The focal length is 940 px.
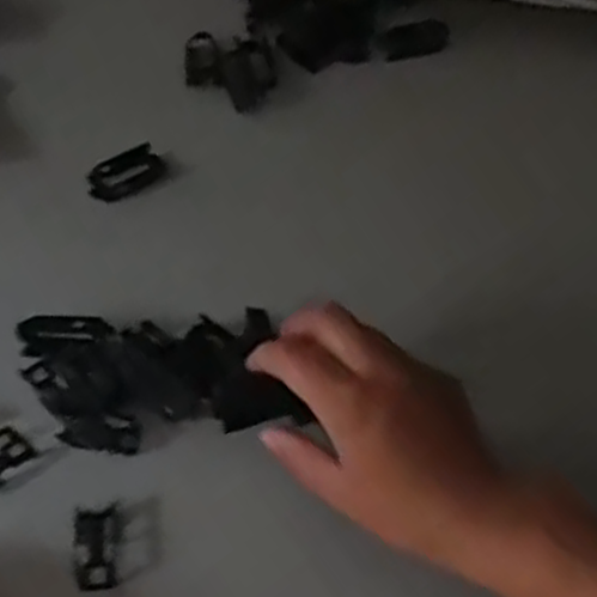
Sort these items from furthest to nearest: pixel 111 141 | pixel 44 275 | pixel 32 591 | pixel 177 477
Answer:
pixel 111 141, pixel 44 275, pixel 177 477, pixel 32 591

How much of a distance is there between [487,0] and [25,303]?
0.39 m

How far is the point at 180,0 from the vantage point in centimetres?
68.9

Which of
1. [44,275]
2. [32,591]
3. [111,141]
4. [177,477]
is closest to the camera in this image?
[32,591]

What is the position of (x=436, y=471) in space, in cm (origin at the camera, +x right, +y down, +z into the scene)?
(5.8, 7.3, 39.9)

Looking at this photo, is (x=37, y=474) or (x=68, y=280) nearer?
(x=37, y=474)

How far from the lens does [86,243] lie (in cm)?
55.1

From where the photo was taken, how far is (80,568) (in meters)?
0.43

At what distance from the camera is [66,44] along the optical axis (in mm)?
645

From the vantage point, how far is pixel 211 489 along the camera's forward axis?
17.82 inches

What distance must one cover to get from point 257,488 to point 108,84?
309 mm

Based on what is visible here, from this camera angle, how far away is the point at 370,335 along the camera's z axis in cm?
42.8

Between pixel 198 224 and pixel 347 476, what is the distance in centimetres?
21.8

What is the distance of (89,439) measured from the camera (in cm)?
46.6

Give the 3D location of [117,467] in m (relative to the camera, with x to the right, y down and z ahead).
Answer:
(-0.090, 0.084, 0.460)

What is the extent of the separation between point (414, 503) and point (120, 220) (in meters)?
0.26

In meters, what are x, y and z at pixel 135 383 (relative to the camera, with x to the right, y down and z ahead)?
(-0.084, 0.044, 0.481)

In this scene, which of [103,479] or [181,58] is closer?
[103,479]

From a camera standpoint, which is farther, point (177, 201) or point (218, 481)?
point (177, 201)

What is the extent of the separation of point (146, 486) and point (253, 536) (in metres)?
0.06

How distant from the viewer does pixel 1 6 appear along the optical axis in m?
0.67

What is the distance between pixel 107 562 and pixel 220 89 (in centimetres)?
33.6

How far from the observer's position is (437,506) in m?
0.40
